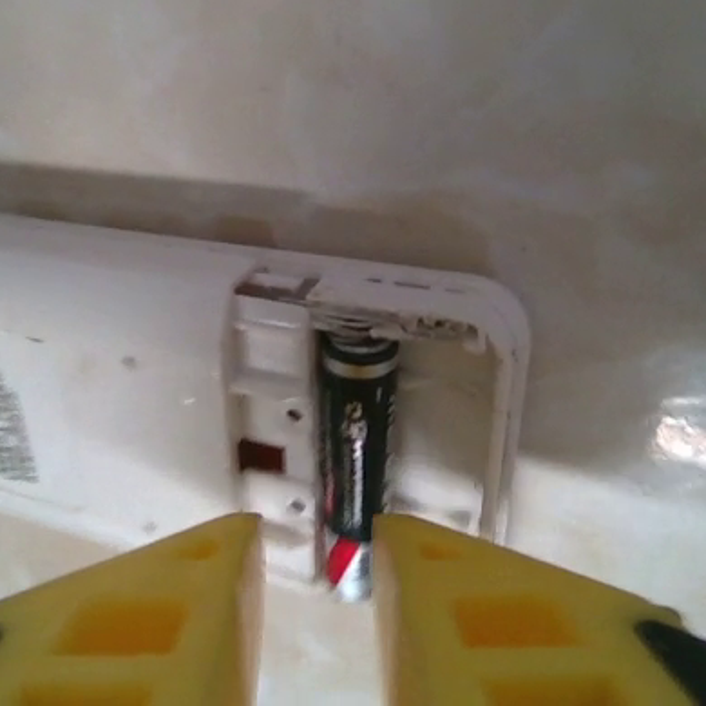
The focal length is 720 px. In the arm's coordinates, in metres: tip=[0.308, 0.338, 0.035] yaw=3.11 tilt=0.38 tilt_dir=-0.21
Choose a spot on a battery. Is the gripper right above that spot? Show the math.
Battery: pixel (357, 362)
Going straight down, the gripper lands at: (338, 513)
Gap right in the picture: about 0.003 m
Gap up in the picture: about 0.024 m
Picture right, in the arm's axes = (cos(yaw), sin(yaw)) = (cos(3.11), sin(3.11)) = (-1.000, 0.032)
Picture up, in the arm's axes = (-sin(yaw), cos(yaw)) = (-0.032, -1.000)
Move = gap right * picture right + gap up * picture up = 0.003 * (-1.000, 0.032) + 0.024 * (-0.032, -1.000) = (-0.004, -0.024) m
Target = tip + move = (0.308, 0.338) + (-0.004, -0.024) = (0.304, 0.314) m
Distance to move = sqrt((-0.004)^2 + (-0.024)^2) = 0.024 m
Lined up (within 0.02 m)? 0.024 >= 0.02, so no
